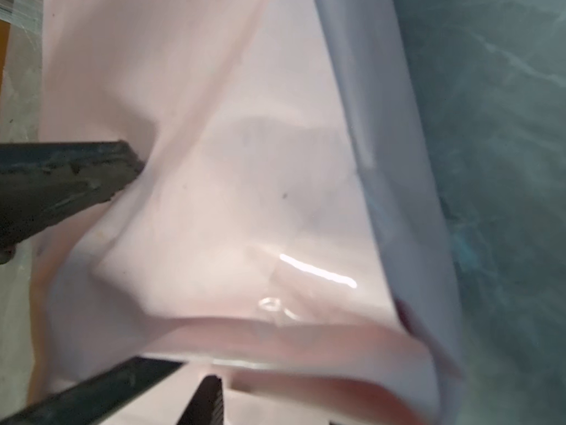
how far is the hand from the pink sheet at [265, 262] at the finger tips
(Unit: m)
~0.047 m
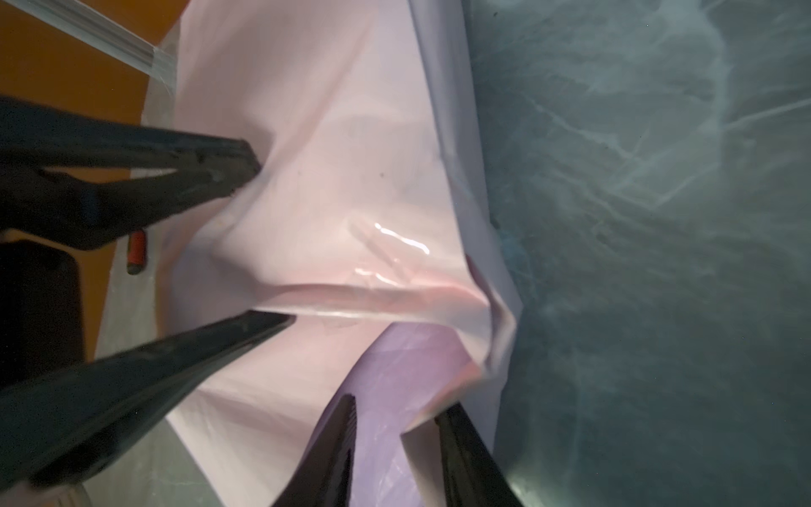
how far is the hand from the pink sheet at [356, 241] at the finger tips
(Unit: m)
~0.060 m
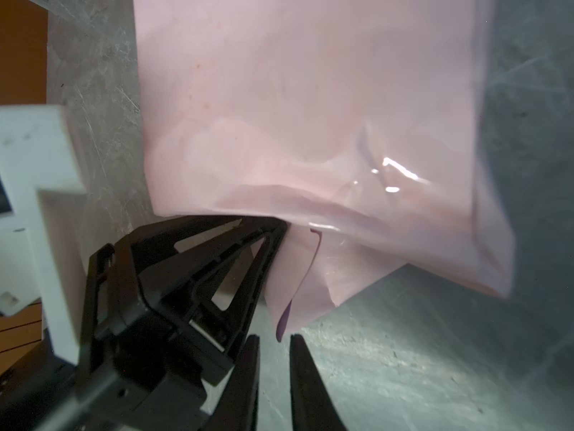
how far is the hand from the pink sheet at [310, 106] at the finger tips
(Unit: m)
~0.083 m
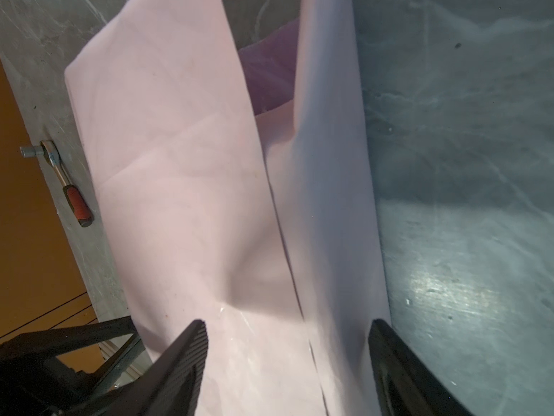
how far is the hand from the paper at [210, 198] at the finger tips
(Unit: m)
~0.056 m
